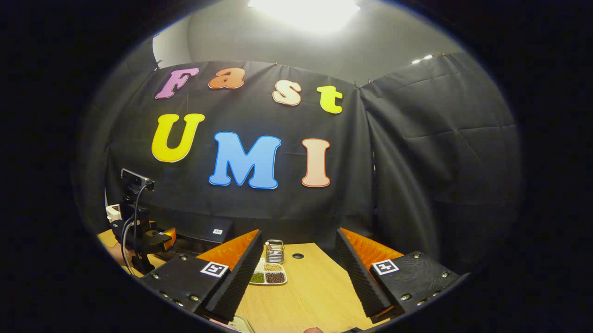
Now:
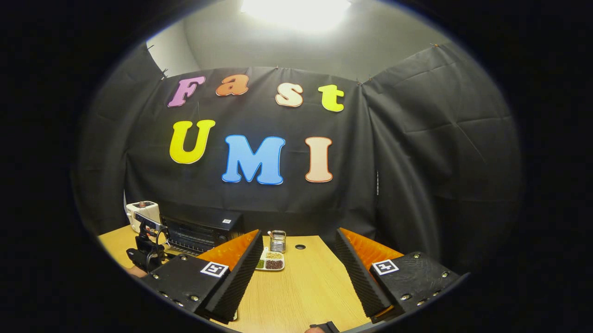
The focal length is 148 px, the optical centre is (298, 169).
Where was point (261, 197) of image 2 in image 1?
[252, 202]
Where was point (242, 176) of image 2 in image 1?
[232, 178]
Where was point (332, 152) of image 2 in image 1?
[330, 155]
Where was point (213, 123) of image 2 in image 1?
[202, 117]
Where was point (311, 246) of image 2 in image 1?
[309, 254]
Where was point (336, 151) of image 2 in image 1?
[333, 155]
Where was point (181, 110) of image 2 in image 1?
[168, 102]
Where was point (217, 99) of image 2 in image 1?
[209, 92]
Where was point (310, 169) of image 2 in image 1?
[307, 172]
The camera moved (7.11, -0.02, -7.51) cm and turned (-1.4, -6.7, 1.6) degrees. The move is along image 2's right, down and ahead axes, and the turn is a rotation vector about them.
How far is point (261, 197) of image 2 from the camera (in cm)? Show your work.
In image 1: (252, 202)
Lens distortion: too large to triangulate
Depth ≈ 80.7 cm
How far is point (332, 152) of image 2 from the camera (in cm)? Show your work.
In image 1: (330, 155)
Lens distortion: small
With the camera's turn undone = (330, 155) rotated by (1.4, 6.7, -1.6) degrees = (348, 150)
Shift in x = 348 − 332 = 16 px
Pixels from centre = 348 − 298 = 50 px
Depth = (focal length × move right − pixels from centre × move ahead) / shift = (148 × 7.11 − 50 × (-7.51)) / 16 = (1052.28 − (-375.5)) / 16 = 1427.78 / 16 = 89.2 cm
